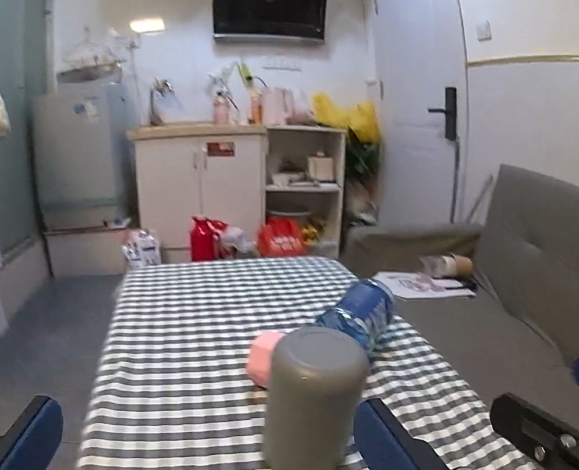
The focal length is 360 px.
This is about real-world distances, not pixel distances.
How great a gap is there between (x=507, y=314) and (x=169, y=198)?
1.729 meters

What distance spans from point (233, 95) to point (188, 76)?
31.7 cm

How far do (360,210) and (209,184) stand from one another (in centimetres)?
105.9

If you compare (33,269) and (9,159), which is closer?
(9,159)

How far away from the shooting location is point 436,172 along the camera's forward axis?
1729 mm

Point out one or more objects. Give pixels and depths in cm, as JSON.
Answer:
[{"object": "grey cup", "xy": [312, 402], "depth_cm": 20.7}]

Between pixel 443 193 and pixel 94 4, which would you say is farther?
pixel 94 4

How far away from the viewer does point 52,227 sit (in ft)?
5.639

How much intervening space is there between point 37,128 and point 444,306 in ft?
6.770

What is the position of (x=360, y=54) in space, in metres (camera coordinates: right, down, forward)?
(0.567, -1.298, 2.317)

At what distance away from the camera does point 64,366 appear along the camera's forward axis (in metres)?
1.013

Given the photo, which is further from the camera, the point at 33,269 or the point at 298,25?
the point at 298,25

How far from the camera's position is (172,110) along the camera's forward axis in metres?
2.157

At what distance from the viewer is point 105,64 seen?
191.5cm

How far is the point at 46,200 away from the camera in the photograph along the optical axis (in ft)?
5.498

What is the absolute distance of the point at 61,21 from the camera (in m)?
1.803

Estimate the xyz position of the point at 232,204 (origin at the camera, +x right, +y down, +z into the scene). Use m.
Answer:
(-0.318, -0.175, 2.015)

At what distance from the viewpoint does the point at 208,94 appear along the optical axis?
7.200 ft
